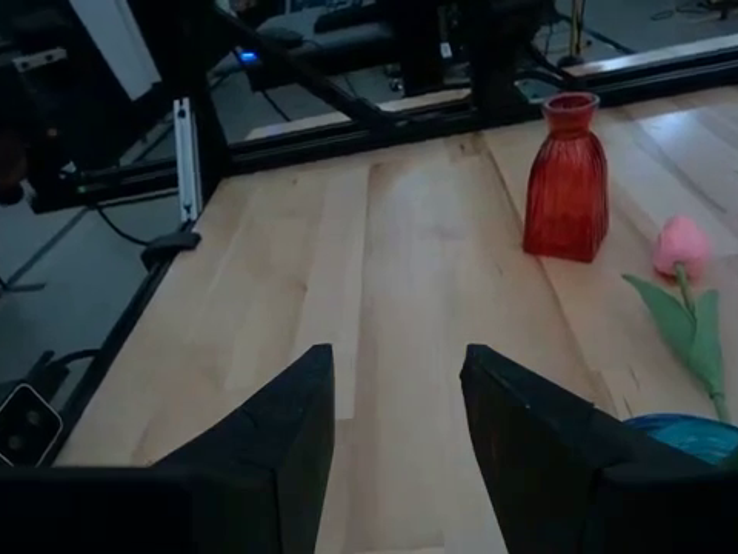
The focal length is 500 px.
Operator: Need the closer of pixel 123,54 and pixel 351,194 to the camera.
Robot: pixel 351,194
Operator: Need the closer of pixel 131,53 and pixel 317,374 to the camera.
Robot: pixel 317,374
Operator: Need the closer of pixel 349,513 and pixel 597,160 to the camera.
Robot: pixel 349,513
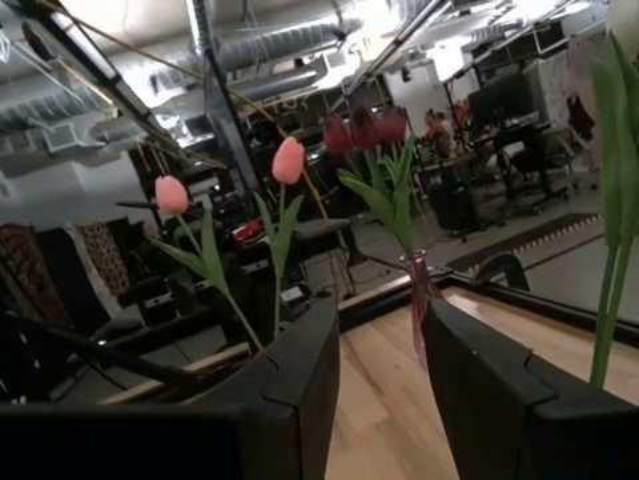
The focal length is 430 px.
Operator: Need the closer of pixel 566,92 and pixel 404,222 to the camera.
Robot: pixel 404,222
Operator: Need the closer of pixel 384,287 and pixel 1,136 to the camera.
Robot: pixel 384,287
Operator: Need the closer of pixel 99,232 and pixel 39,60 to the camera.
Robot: pixel 39,60
